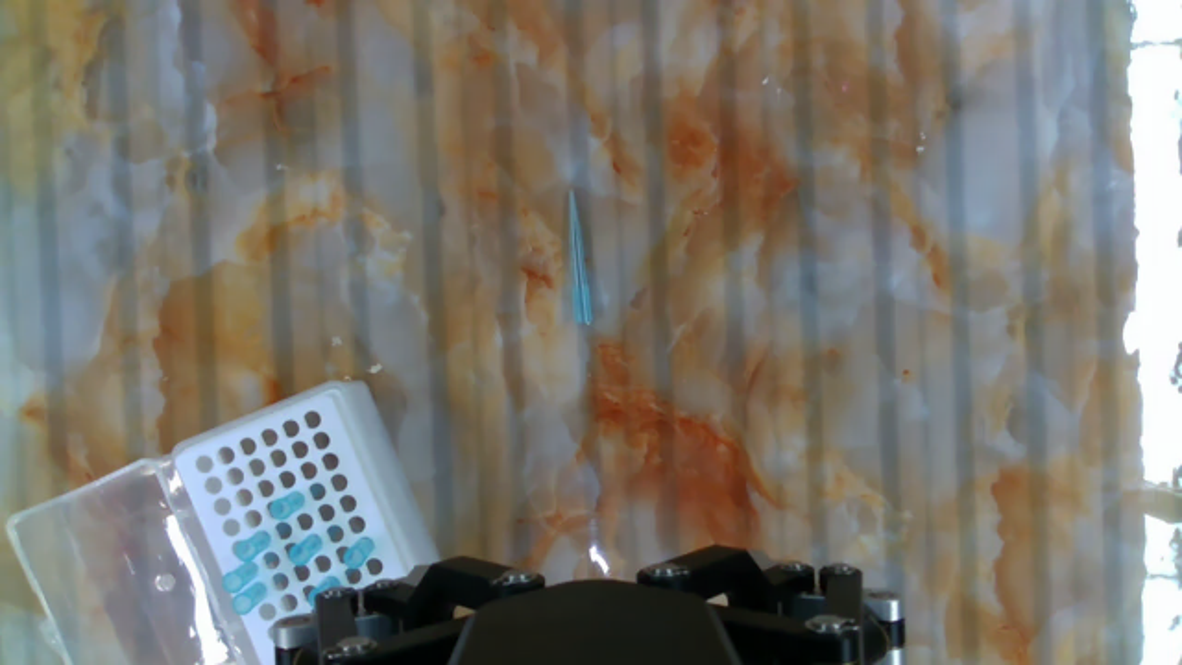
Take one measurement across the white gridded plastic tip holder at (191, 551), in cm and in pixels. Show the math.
True size ≈ 20.6 cm
Opposite edges: (54, 626), (404, 475)
Size in pixels = √((404 - 54)² + (626 - 475)²) = 381 px
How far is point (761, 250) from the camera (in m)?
0.449
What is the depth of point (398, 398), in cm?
44.7
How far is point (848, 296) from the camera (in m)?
0.450
